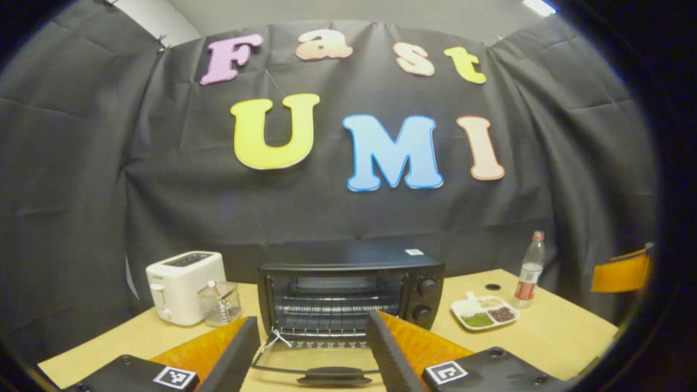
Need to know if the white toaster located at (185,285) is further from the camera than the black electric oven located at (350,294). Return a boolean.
False

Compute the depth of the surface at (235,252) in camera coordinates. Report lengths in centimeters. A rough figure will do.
75

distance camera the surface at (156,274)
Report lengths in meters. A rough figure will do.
0.37

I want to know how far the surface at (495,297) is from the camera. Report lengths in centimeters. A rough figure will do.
51

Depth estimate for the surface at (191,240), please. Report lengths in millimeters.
729

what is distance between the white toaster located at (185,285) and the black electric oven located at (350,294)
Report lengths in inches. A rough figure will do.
16

